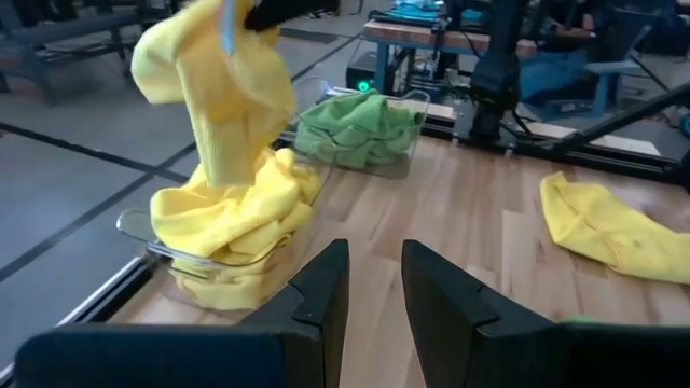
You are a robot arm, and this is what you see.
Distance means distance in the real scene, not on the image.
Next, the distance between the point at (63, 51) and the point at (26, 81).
44 centimeters.
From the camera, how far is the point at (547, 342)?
4 centimeters.
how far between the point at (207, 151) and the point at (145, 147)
249 centimeters.
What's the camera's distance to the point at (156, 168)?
218 centimeters.
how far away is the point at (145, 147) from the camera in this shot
241 centimeters.
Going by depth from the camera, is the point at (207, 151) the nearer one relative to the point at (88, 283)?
Yes.
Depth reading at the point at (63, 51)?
323 centimeters.
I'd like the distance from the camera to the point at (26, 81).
322 centimeters.
